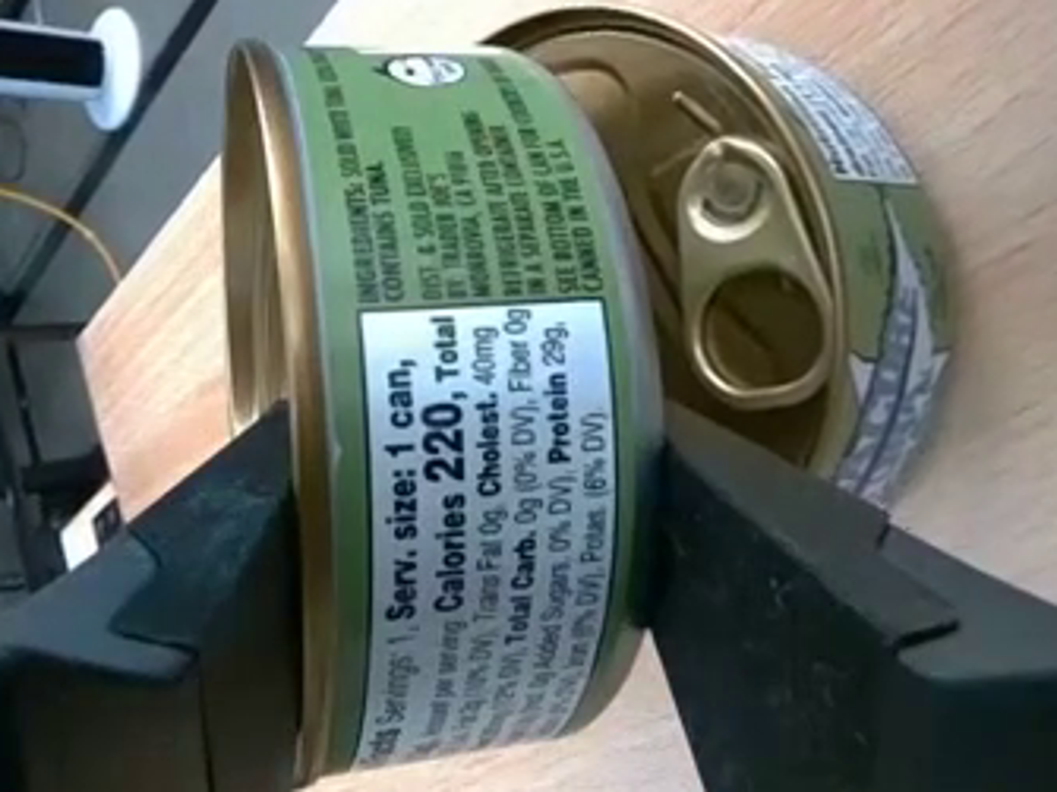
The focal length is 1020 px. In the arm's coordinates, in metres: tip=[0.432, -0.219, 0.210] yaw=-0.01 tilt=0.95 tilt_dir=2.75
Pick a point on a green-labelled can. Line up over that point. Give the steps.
Green-labelled can: pixel (433, 276)
Going straight down, the gripper lands at: (822, 378)
Error right in the picture ≈ 0.011 m, after correcting for the viewing angle (in raw pixels, the point is left of the landing spot)
Error up in the picture ≈ 0.018 m
Picture right, in the arm's axes = (cos(yaw), sin(yaw)) = (cos(-0.01), sin(-0.01)) = (1.000, -0.010)
Picture up, in the arm's axes = (-sin(yaw), cos(yaw)) = (0.010, 1.000)
Move = error right × picture right + error up × picture up = 0.011 × (1.000, -0.010) + 0.018 × (0.010, 1.000) = (0.011, 0.018) m
Target = tip + move = (0.432, -0.219) + (0.011, 0.018) = (0.443, -0.201) m
Distance to move = √(0.011² + 0.018²) = 0.021 m
Lined up before the move (within 0.02 m)? 0.021 ≥ 0.02, so no
